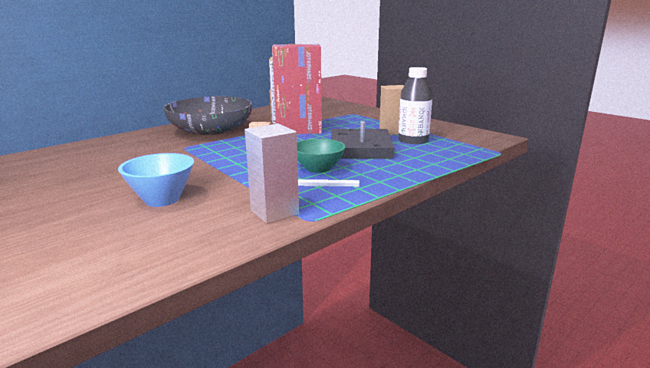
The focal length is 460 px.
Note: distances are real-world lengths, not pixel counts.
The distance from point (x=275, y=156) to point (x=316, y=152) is 9 inches.
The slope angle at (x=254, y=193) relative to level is 90 deg.
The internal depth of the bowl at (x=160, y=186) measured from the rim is 2 inches.
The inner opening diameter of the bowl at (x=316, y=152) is 3 inches.
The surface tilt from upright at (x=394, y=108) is 0 deg.
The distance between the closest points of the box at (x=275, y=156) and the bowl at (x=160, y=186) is 3 inches.
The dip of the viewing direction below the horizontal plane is 22 deg.
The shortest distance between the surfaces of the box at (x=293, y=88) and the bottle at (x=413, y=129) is 6 inches.
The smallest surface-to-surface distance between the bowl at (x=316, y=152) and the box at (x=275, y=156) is 4 inches.
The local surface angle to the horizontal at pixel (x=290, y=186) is 90 deg.
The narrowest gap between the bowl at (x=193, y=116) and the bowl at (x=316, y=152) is 7 inches.
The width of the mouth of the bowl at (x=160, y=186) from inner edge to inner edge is 3 inches.
